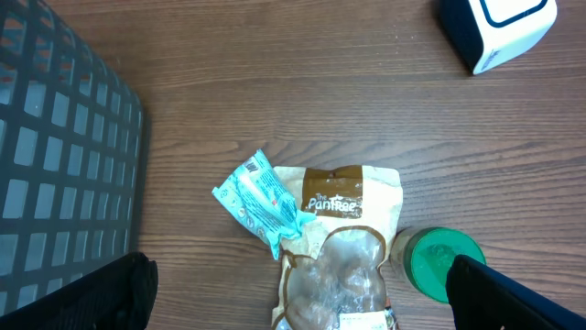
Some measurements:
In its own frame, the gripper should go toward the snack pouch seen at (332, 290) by 41 mm right and 183 mm down.
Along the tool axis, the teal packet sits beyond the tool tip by 215 mm.
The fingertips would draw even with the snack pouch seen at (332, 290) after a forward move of 152 mm.
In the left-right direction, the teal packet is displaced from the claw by 45 mm left.
